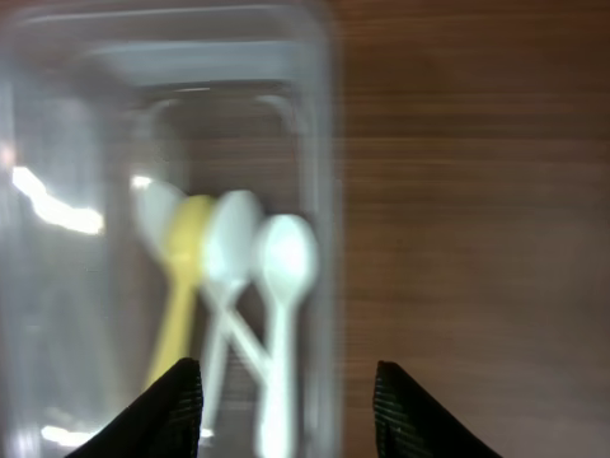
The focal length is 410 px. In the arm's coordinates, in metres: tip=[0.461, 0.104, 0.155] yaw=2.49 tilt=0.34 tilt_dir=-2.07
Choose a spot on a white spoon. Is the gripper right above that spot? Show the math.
White spoon: at (286, 242)
Spot straight below the gripper: (302, 260)
Error right in the picture ~ -0.009 m
Error up in the picture ~ 0.011 m
Picture right, in the arm's axes = (cos(yaw), sin(yaw)) = (cos(2.49), sin(2.49)) = (-0.795, 0.606)
Picture up, in the arm's axes = (-sin(yaw), cos(yaw)) = (-0.606, -0.795)
Move = error right * picture right + error up * picture up = -0.009 * (-0.795, 0.606) + 0.011 * (-0.606, -0.795) = (0.000, -0.014) m
New position = tip + move = (0.461, 0.104) + (0.000, -0.014) = (0.461, 0.090) m
Distance to move = sqrt(0.000**2 + (-0.014)**2) = 0.014 m
Lined up (within 0.02 m)? 0.014 < 0.02, so yes
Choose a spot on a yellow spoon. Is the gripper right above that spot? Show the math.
Yellow spoon: at (182, 260)
Spot straight below the gripper: (302, 260)
Error right in the picture ~ -0.074 m
Error up in the picture ~ -0.001 m
Picture right, in the arm's axes = (cos(yaw), sin(yaw)) = (cos(2.49), sin(2.49)) = (-0.795, 0.606)
Picture up, in the arm's axes = (-sin(yaw), cos(yaw)) = (-0.606, -0.795)
Move = error right * picture right + error up * picture up = -0.074 * (-0.795, 0.606) + (-0.001) * (-0.606, -0.795) = (0.059, -0.044) m
New position = tip + move = (0.461, 0.104) + (0.059, -0.044) = (0.520, 0.060) m
Distance to move = sqrt(0.059**2 + (-0.044)**2) = 0.074 m
Lined up (within 0.02 m)? 0.074 >= 0.02, so no
